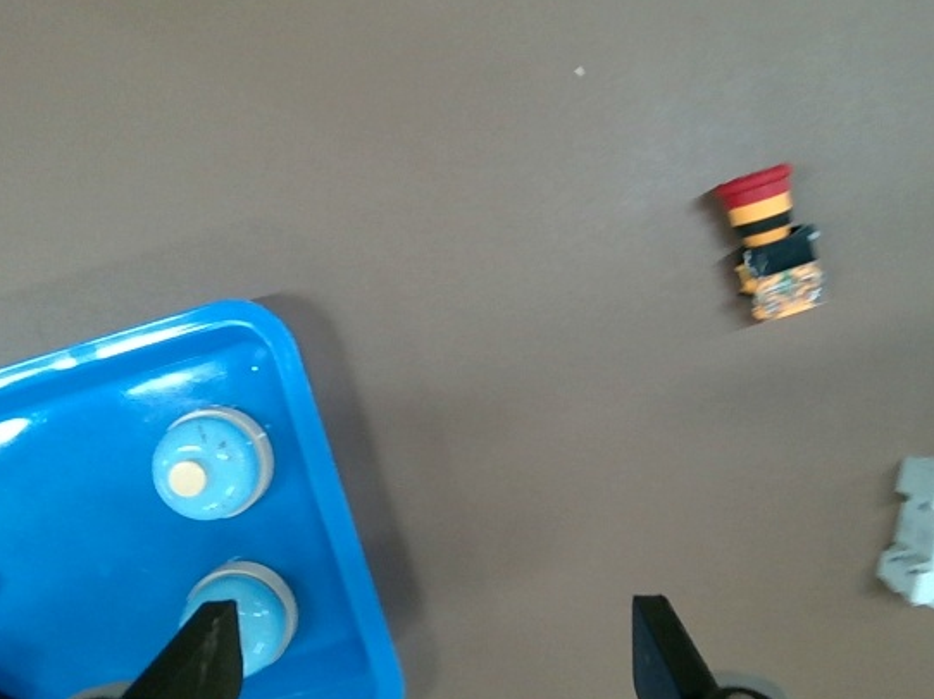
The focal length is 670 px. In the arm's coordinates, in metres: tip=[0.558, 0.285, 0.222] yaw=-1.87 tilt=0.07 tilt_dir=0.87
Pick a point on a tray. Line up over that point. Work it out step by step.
Tray: pixel (68, 546)
Spot straight below the gripper: (483, 436)
Gap right in the image ≈ -0.255 m
Gap up in the image ≈ -0.068 m
Image right, in the arm's axes = (cos(yaw), sin(yaw)) = (cos(-1.87), sin(-1.87)) = (-0.295, -0.956)
Image up, in the arm's axes = (-sin(yaw), cos(yaw)) = (0.956, -0.295)
Move = gap right × image right + gap up × image up = -0.255 × (-0.295, -0.956) + (-0.068) × (0.956, -0.295) = (0.010, 0.264) m
Target = tip + move = (0.558, 0.285) + (0.010, 0.264) = (0.568, 0.549) m
Distance to move = √(0.010² + 0.264²) = 0.264 m
Lined up to begin with (within 0.02 m)? 0.264 ≥ 0.02, so no
